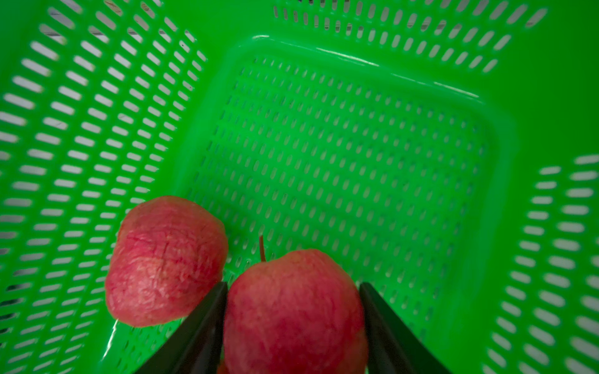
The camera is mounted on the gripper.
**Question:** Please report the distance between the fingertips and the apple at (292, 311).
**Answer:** 2.8 cm

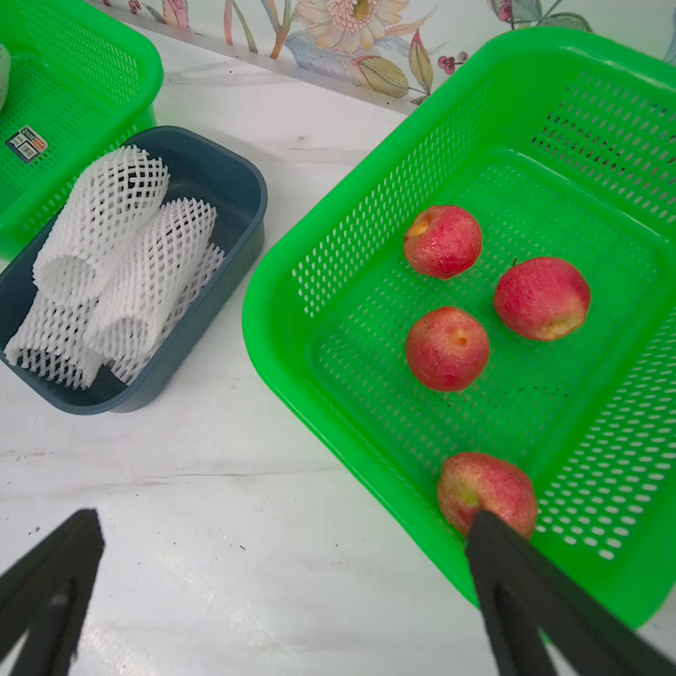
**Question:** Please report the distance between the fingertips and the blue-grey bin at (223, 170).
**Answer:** 33.4 cm

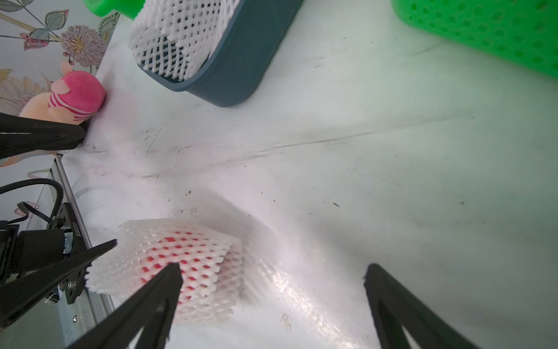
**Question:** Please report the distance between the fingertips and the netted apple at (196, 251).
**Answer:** 9.5 cm

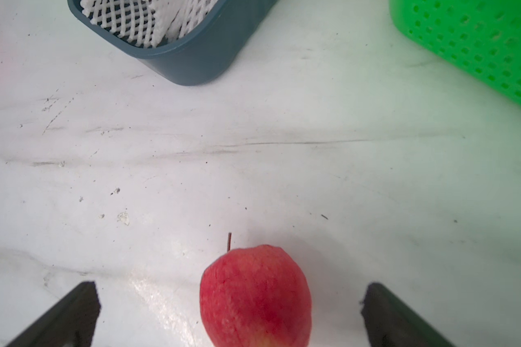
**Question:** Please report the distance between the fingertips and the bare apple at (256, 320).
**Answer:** 4.0 cm

